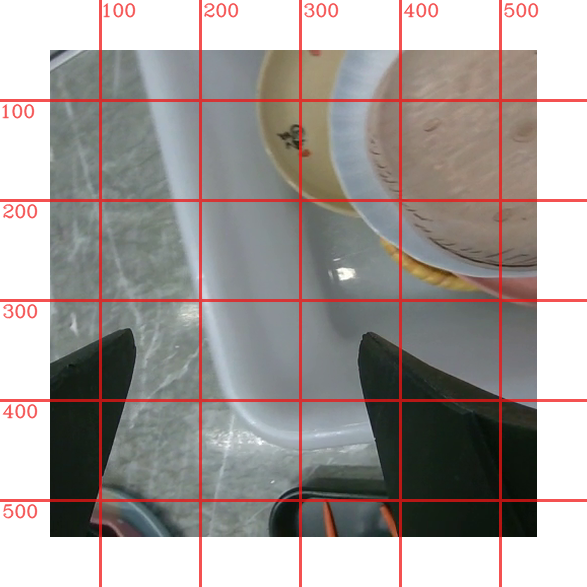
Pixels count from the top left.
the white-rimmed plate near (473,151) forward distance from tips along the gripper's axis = 0.114 metres
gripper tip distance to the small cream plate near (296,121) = 0.192 metres
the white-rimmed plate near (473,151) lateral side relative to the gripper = right
